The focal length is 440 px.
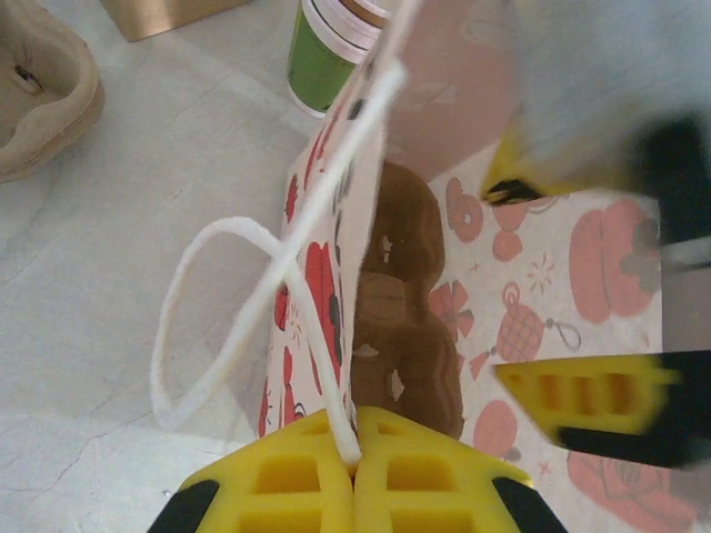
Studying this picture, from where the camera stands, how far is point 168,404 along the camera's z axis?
29.4 cm

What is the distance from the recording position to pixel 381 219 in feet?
1.092

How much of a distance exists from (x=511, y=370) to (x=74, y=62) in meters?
0.287

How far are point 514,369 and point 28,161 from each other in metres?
0.272

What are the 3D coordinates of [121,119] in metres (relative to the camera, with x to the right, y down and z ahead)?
(-0.165, -0.107, 0.313)

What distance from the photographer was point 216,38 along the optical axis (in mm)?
347

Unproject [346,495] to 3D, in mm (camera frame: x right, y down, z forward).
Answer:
(0, 32, 60)

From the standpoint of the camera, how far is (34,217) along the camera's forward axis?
0.933 ft

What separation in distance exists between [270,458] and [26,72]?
1.059 ft

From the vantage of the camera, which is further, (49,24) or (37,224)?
(37,224)

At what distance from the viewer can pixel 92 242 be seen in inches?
11.57

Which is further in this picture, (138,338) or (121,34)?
(121,34)

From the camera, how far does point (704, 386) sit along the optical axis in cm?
9.3

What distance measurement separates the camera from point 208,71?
341mm

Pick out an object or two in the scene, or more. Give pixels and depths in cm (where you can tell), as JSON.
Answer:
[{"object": "takeout coffee", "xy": [323, 56], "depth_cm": 28.1}, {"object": "bag handle", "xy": [333, 383]}]

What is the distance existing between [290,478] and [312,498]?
14 mm

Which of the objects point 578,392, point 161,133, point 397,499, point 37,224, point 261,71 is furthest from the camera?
point 261,71

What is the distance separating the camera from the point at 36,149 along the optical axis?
24.2 cm
